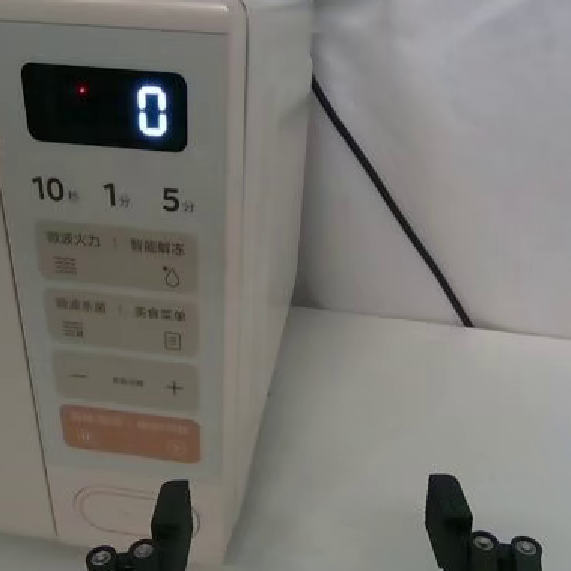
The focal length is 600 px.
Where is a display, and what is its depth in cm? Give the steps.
Position in the image: (79, 106)
Endpoints: (25, 101), (186, 113)
Size in the image = sqrt((186 - 25)^2 + (113 - 101)^2) = 161 px
Actual size: about 5.2 cm
Distance = focal length * actual size / size in the image = 600 * 5.2 / 161 = 19.4 cm
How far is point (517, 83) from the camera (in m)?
0.42
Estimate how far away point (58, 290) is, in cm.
21.6
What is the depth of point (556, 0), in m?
0.40
